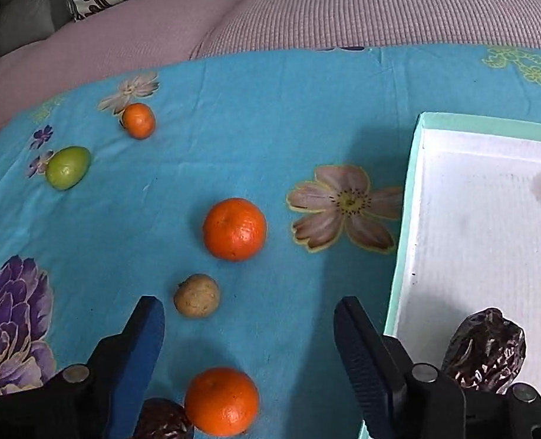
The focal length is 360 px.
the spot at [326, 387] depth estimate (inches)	6
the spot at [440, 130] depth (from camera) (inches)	9
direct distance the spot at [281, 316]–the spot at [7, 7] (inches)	62
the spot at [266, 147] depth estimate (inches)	11
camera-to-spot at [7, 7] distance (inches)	38
